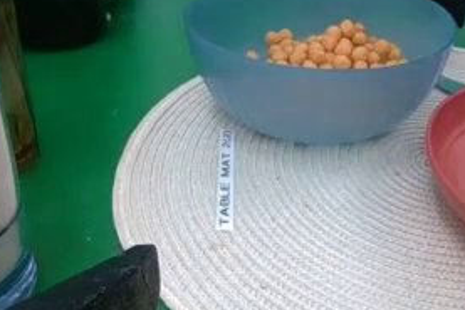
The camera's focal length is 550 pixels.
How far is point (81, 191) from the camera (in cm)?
30.8
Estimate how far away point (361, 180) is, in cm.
32.2
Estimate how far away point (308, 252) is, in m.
0.272
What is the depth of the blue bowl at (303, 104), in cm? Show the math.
Real size: about 14.7 cm
Opposite edges: (195, 58), (445, 58)
Size in the image = 445 - 195 = 250 px
Depth = focal length * real size / size in the image = 550 * 14.7 / 250 = 32.3 cm
